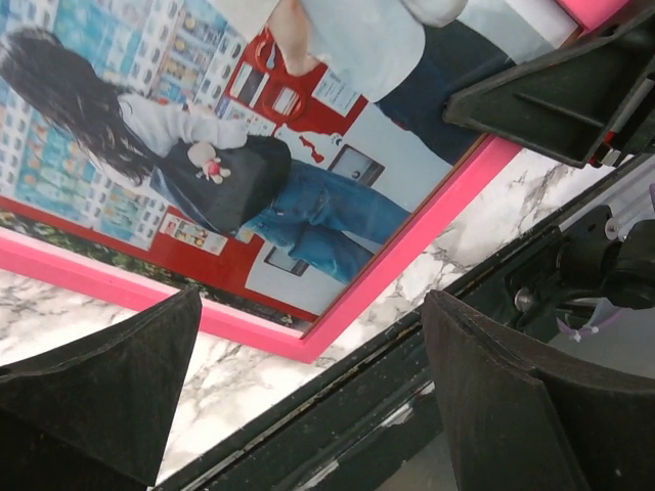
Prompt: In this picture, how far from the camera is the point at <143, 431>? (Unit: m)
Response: 0.103 metres

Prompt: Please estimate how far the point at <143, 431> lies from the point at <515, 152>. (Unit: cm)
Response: 23.8 centimetres

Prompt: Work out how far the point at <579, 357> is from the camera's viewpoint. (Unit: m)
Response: 0.537 metres

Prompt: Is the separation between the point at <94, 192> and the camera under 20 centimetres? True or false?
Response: False

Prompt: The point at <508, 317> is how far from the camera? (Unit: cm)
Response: 48.4 centimetres

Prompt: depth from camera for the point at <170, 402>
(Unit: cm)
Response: 11.9 centimetres

